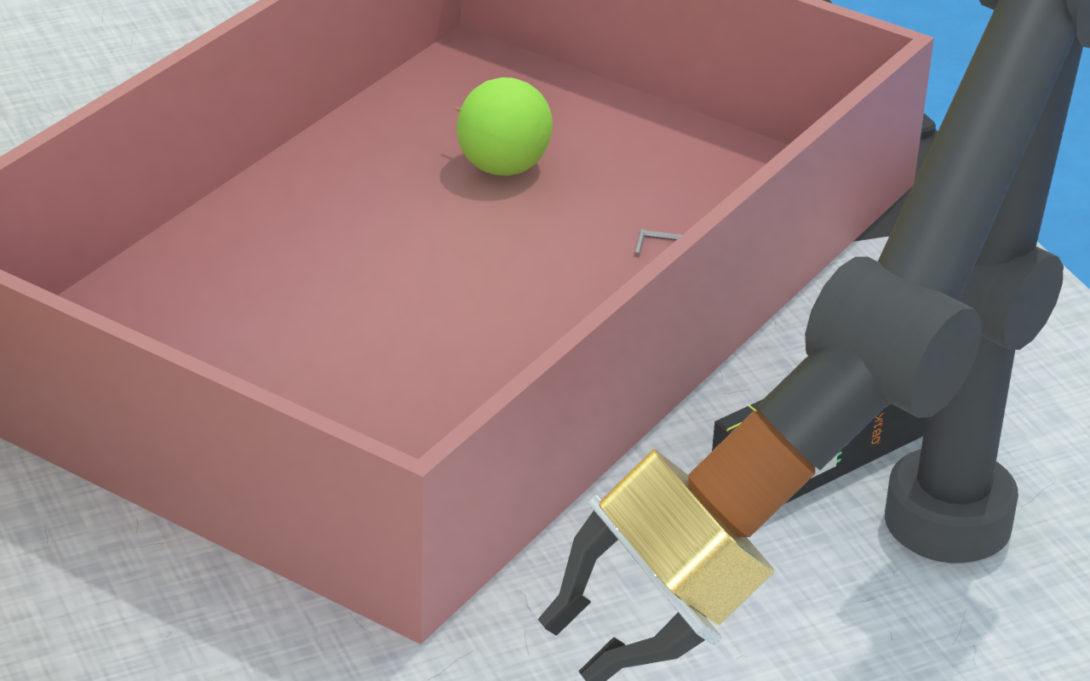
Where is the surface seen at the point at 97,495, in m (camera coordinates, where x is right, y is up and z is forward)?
(-0.267, -0.092, 1.575)

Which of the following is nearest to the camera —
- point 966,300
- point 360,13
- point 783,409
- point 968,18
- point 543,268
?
point 783,409

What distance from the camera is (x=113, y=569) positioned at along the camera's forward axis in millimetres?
1520

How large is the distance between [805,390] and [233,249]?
0.632m

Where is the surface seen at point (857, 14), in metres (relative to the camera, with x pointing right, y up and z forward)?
(0.218, 0.227, 1.843)

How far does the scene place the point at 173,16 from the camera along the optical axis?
6.731 feet

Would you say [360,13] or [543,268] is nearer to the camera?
[543,268]

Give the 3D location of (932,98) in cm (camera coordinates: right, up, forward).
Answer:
(49.0, 30.6, 333.9)

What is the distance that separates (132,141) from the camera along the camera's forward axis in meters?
1.745

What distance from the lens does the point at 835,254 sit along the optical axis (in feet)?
5.932

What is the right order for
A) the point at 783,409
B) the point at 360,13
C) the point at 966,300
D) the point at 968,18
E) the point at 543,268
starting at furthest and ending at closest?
the point at 968,18 > the point at 360,13 > the point at 543,268 > the point at 966,300 > the point at 783,409

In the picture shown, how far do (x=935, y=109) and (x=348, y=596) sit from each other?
1968mm

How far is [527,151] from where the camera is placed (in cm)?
184.1

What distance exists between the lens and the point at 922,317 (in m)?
1.238

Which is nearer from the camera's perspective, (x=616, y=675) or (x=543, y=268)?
(x=616, y=675)

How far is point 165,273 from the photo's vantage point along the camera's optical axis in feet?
5.775

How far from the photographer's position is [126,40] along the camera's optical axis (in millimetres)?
2019

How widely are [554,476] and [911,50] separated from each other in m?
0.449

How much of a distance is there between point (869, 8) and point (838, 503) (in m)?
2.022

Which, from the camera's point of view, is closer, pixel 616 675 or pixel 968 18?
pixel 616 675

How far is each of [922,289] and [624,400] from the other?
37.1 cm

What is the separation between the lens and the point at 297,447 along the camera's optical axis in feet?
4.778

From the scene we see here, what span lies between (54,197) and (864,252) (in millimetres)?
549
